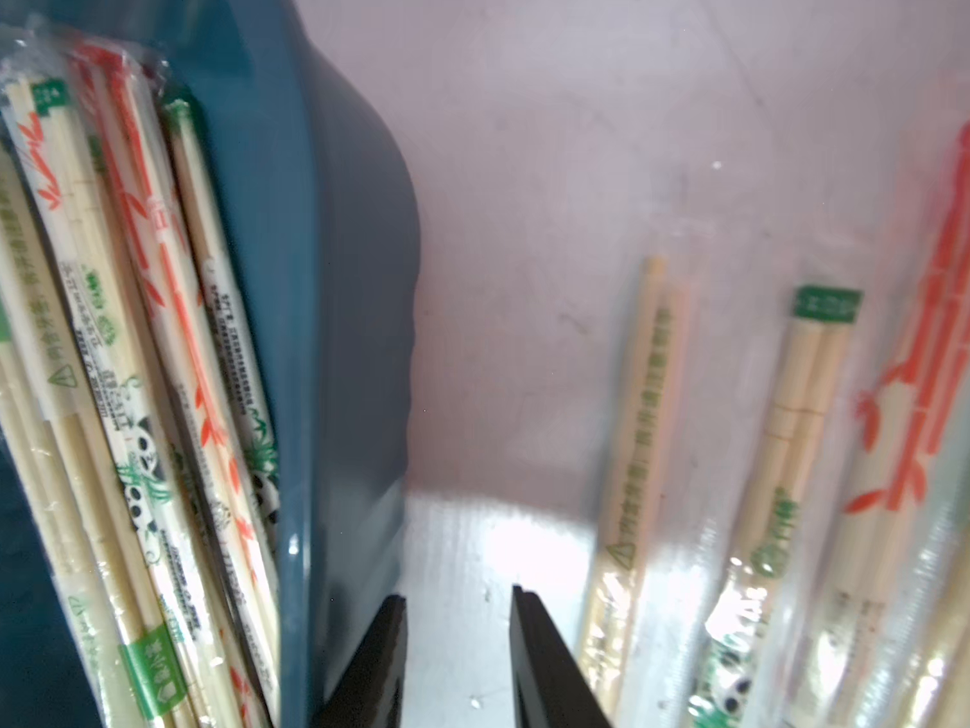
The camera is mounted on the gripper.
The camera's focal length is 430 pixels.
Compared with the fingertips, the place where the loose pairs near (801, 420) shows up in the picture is higher.
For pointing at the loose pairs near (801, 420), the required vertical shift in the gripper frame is up.
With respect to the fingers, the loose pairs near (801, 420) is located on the right.
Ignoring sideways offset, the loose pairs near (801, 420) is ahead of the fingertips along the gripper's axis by 1.8 cm.
